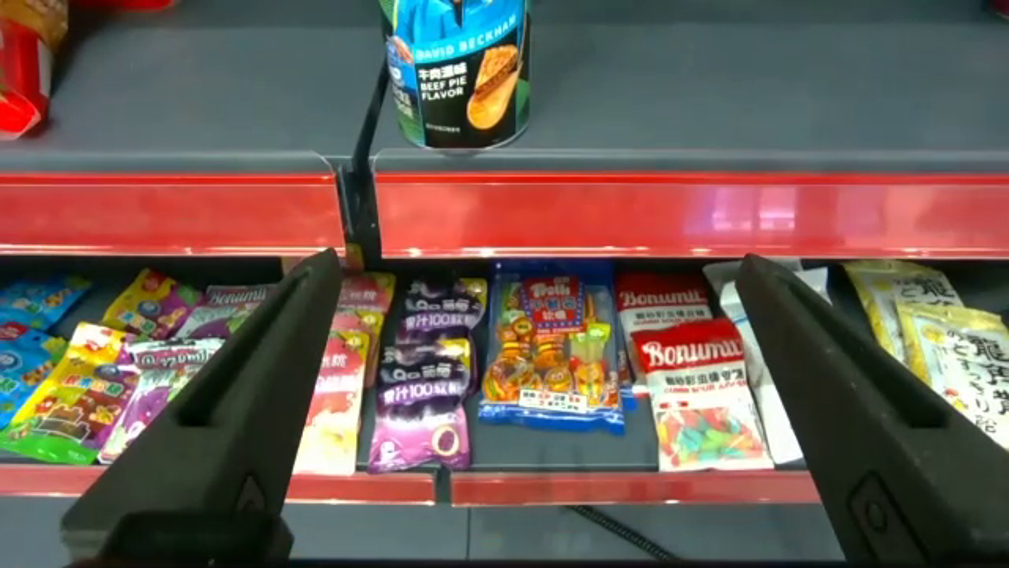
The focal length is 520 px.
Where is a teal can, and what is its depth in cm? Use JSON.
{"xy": [457, 71], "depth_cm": 20.8}
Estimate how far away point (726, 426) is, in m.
0.571
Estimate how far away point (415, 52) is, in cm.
20.6
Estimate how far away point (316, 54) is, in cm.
30.1
